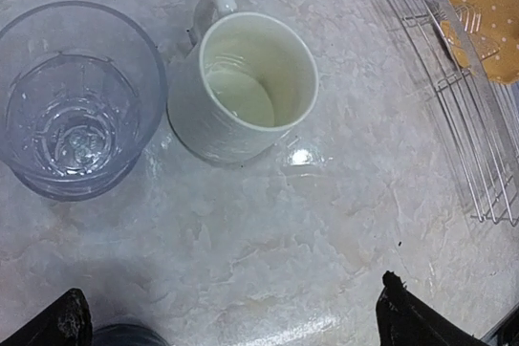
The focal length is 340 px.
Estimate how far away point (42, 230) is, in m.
0.224
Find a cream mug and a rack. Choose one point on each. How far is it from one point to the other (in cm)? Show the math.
Cream mug: pixel (245, 85), depth ≈ 30.7 cm
Rack: pixel (487, 125), depth ≈ 46.5 cm
Offset across the image ≈ 43.5 cm
Depth offset = 46.5 - 30.7 = 15.8 cm
Distance = √(offset across the image² + depth offset²) = √(43.5² + 15.8²) = 46.3 cm
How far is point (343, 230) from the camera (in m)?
0.312
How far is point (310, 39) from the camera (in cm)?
35.7
